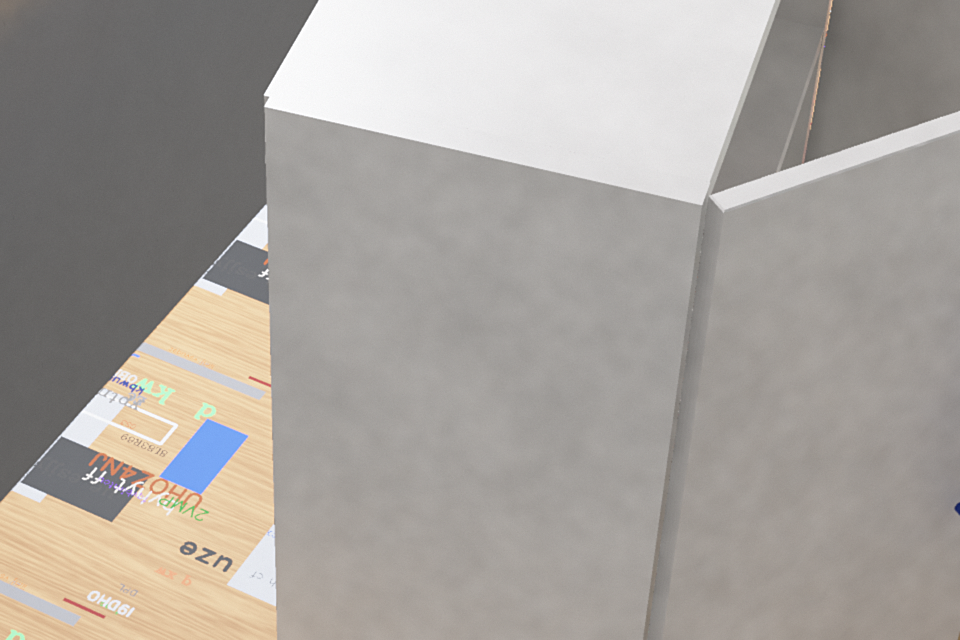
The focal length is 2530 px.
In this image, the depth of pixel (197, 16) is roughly 7 feet.
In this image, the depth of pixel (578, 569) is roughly 5 feet.
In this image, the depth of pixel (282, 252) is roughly 4 feet.
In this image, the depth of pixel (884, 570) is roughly 5 feet.
